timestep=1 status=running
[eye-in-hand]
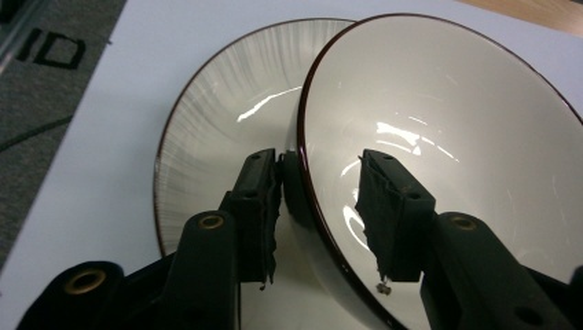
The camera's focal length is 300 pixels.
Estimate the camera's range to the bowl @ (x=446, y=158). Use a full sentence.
The bowl @ (x=446, y=158) sits 15.1 centimeters from the camera.
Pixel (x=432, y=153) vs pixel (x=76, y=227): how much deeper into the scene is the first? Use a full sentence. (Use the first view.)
The depth gap between pixel (x=76, y=227) and the farther pixel (x=432, y=153) is 3.0 centimeters.
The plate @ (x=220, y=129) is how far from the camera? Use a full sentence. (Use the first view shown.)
The distance between the lens and the plate @ (x=220, y=129) is 13.8 centimeters.
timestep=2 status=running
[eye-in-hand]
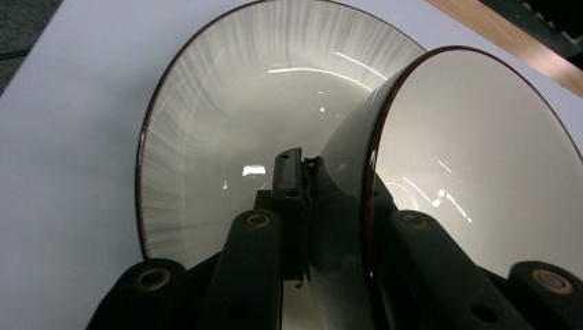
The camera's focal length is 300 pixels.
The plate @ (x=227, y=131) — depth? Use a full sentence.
The plate @ (x=227, y=131) is at a depth of 12.7 centimeters.
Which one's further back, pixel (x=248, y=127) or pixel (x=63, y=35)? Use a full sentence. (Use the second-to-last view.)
Out of pixel (x=248, y=127) and pixel (x=63, y=35), the one further from the camera is pixel (x=63, y=35).
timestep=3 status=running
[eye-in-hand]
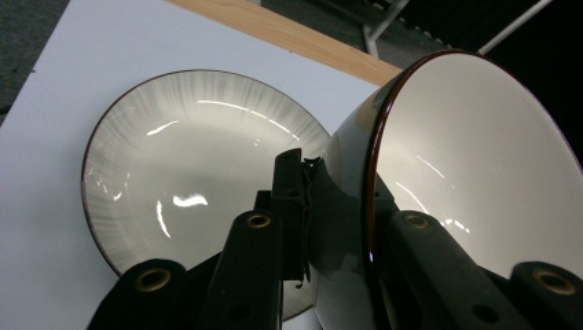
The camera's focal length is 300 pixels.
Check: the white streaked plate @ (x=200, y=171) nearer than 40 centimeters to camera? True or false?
True
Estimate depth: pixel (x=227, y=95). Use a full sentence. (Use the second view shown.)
The camera depth at pixel (x=227, y=95) is 12.7 centimeters.
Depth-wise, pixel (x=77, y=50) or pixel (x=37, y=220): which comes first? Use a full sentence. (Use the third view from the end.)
Between pixel (x=37, y=220) and pixel (x=77, y=50), the nearer to the camera turns out to be pixel (x=37, y=220).
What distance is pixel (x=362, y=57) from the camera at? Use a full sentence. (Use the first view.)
The camera is separated from pixel (x=362, y=57) by 11.2 centimeters.
